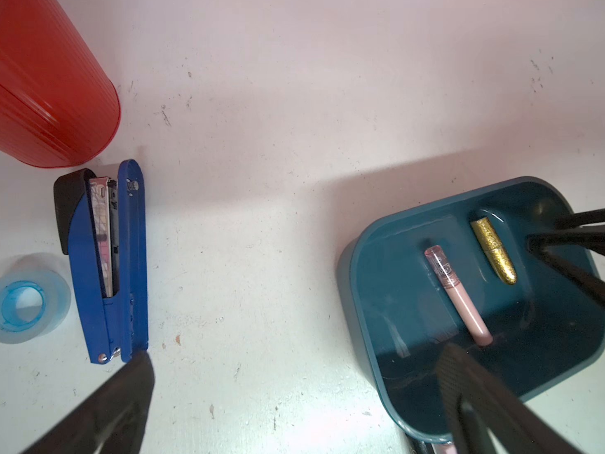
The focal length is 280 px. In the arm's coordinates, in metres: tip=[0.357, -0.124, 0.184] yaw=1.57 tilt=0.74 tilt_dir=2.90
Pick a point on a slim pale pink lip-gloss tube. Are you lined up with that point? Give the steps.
Slim pale pink lip-gloss tube: pixel (453, 286)
Spot straight below the gripper: (246, 315)
Error right in the picture ≈ 0.210 m
Error up in the picture ≈ 0.023 m
Picture right, in the arm's axes = (cos(yaw), sin(yaw)) = (cos(1.57), sin(1.57)) = (0.001, 1.000)
Picture up, in the arm's axes = (-sin(yaw), cos(yaw)) = (-1.000, 0.001)
Move = error right × picture right + error up × picture up = 0.210 × (0.001, 1.000) + 0.023 × (-1.000, 0.001) = (-0.023, 0.210) m
New position = tip + move = (0.357, -0.124) + (-0.023, 0.210) = (0.334, 0.086) m
Length of the move = √((-0.023)² + 0.210²) = 0.211 m
Lined up (within 0.02 m)? 0.211 ≥ 0.02, so no
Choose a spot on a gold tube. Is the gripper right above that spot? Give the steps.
Gold tube: pixel (486, 235)
Spot straight below the gripper: (246, 315)
Error right in the picture ≈ 0.253 m
Error up in the picture ≈ 0.073 m
Picture right, in the arm's axes = (cos(yaw), sin(yaw)) = (cos(1.57), sin(1.57)) = (0.001, 1.000)
Picture up, in the arm's axes = (-sin(yaw), cos(yaw)) = (-1.000, 0.001)
Move = error right × picture right + error up × picture up = 0.253 × (0.001, 1.000) + 0.073 × (-1.000, 0.001) = (-0.073, 0.253) m
New position = tip + move = (0.357, -0.124) + (-0.073, 0.253) = (0.284, 0.129) m
Length of the move = √((-0.073)² + 0.253²) = 0.263 m
Lined up (within 0.02 m)? 0.263 ≥ 0.02, so no
